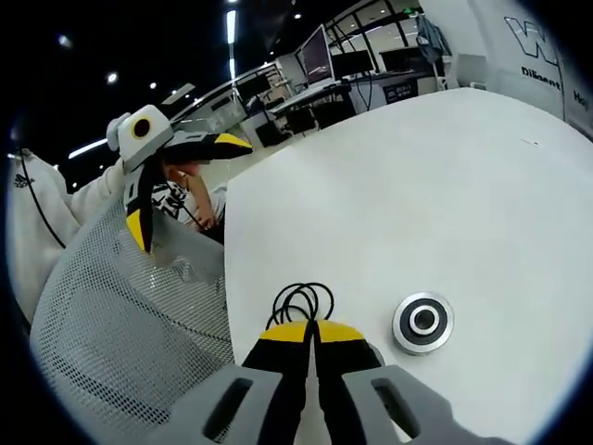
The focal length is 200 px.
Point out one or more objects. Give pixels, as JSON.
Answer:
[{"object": "rubber rings", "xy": [301, 298]}]

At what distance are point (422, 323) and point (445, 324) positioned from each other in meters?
0.02

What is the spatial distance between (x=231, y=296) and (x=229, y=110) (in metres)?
5.77

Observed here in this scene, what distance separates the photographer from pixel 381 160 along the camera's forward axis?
27.9cm

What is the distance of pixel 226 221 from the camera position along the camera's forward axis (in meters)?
0.34

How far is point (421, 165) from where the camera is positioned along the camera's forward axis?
23.1 cm

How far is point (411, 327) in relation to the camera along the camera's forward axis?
9.5 centimetres

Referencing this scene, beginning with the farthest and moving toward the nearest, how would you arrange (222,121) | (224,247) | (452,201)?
(222,121) → (224,247) → (452,201)

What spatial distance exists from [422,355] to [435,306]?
0.117 feet

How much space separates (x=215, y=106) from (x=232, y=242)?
229.77 inches

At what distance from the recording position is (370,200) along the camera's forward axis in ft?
0.73

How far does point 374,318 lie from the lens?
127 mm

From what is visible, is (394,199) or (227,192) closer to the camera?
(394,199)

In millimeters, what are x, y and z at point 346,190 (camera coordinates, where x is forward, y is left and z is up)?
(256, -56, 50)

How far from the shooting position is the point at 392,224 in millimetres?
183

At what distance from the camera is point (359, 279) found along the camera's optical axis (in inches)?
6.17

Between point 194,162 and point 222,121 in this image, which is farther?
point 222,121

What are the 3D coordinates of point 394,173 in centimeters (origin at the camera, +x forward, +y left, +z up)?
(24.2, -12.3, 7.4)
